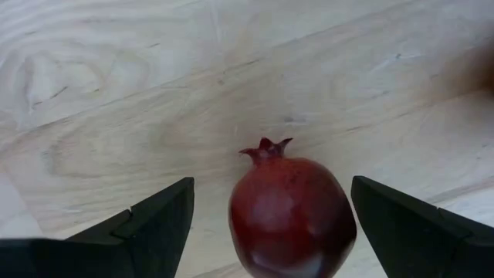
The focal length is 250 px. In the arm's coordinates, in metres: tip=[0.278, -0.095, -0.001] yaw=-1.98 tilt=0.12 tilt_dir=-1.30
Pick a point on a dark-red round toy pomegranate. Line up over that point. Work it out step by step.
Dark-red round toy pomegranate: pixel (294, 228)
Spot straight below the gripper: (271, 185)
Error right in the picture ≈ 0.002 m
Error up in the picture ≈ -0.002 m
Picture right, in the arm's axes = (cos(yaw), sin(yaw)) = (cos(-1.98), sin(-1.98)) = (-0.398, -0.917)
Picture up, in the arm's axes = (-sin(yaw), cos(yaw)) = (0.917, -0.398)
Move = error right × picture right + error up × picture up = 0.002 × (-0.398, -0.917) + (-0.002) × (0.917, -0.398) = (-0.003, -0.001) m
Target = tip + move = (0.278, -0.095) + (-0.003, -0.001) = (0.275, -0.096) m
Length of the move = √((-0.003)² + (-0.001)²) = 0.003 m
Lined up before the move (within 0.02 m)? 0.003 < 0.02, so yes
